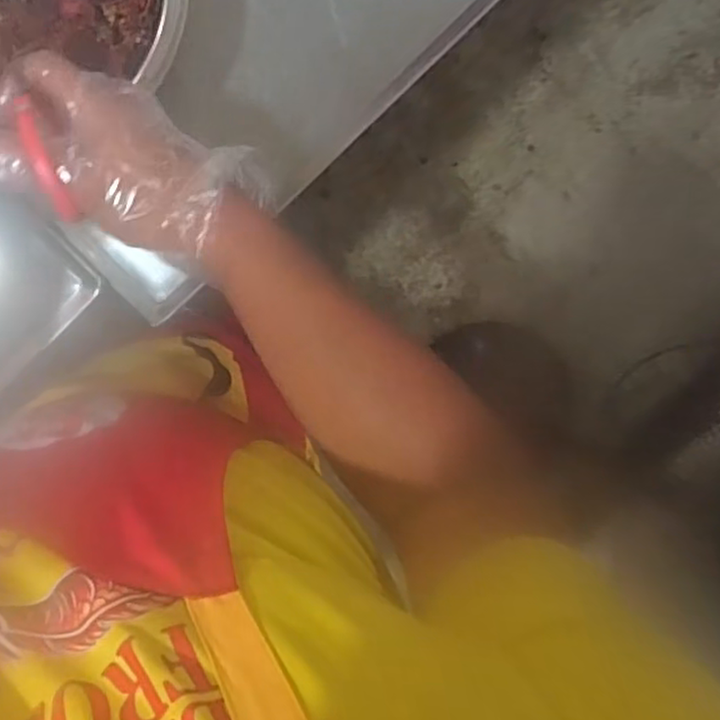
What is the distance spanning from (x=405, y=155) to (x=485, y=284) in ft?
1.13

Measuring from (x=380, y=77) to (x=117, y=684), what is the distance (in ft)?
1.81

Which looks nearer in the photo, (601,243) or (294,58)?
(294,58)

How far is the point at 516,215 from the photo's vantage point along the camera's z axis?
1.55 metres

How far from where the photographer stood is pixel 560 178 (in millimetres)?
1569

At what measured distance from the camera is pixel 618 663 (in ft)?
0.98

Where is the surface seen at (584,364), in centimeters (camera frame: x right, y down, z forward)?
(52.8, -0.3, 176.5)

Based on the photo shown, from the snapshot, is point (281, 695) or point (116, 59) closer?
point (281, 695)

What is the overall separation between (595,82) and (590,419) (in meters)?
0.78

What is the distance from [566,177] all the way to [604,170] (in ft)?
0.29

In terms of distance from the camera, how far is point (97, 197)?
0.36m

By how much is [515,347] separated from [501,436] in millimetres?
263

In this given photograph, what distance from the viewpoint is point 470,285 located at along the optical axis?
1559mm

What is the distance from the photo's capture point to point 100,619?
0.890ft

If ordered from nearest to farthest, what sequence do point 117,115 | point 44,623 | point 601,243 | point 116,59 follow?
point 44,623 → point 117,115 → point 116,59 → point 601,243

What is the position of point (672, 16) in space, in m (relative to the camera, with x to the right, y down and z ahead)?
(0.655, -0.746, 1.514)

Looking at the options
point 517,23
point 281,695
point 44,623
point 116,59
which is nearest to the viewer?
point 281,695

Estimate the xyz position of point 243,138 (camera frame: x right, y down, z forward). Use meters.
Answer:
(-0.110, -0.210, 0.604)

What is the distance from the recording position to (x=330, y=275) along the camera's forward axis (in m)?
1.45

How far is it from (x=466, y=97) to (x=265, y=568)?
134.8 centimetres

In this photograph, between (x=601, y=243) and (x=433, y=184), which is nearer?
(x=433, y=184)

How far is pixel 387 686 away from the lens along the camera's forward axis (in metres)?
0.27

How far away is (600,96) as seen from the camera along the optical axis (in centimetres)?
154.2
